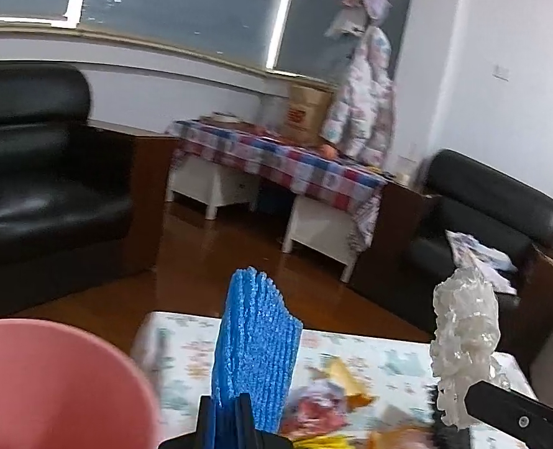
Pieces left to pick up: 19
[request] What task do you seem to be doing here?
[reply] I seem to be clearing packaging scraps and wrappers off the table.
[request] Estimate how far from the lens point 180,307 is. Write numbers in words.
[reply] One hundred twenty-nine centimetres
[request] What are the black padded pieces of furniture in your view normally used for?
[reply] They are normally used for sitting on.
[request] For this image, determine the depth of the bubble wrap at pixel 465,343. Write numbers in words.
[reply] Eighteen centimetres
[request] How far is the pink bin at pixel 5,424 from me, looking through this camera? Write numbers in words.
[reply] Twenty-six centimetres
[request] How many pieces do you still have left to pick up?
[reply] I have 19 pieces left to pick up.
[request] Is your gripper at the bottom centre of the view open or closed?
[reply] Closed on a blue item
